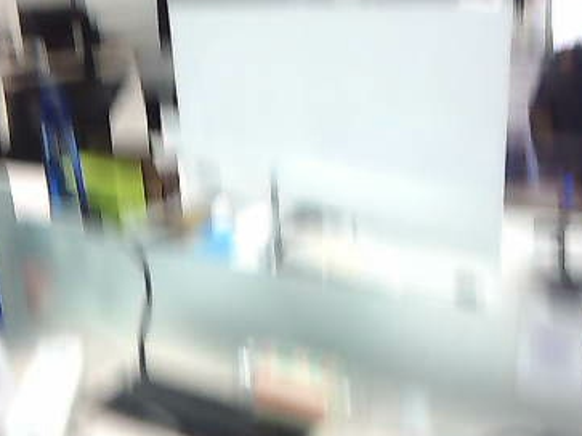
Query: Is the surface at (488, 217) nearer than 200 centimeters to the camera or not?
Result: Yes.
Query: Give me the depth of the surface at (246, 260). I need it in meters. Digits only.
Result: 0.831
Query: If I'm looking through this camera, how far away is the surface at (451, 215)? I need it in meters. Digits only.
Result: 0.842
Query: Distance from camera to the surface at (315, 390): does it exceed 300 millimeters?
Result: Yes.
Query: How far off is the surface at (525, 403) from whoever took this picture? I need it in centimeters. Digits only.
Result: 72.5
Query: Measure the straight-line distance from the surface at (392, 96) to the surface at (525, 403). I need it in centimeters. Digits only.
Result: 35.0
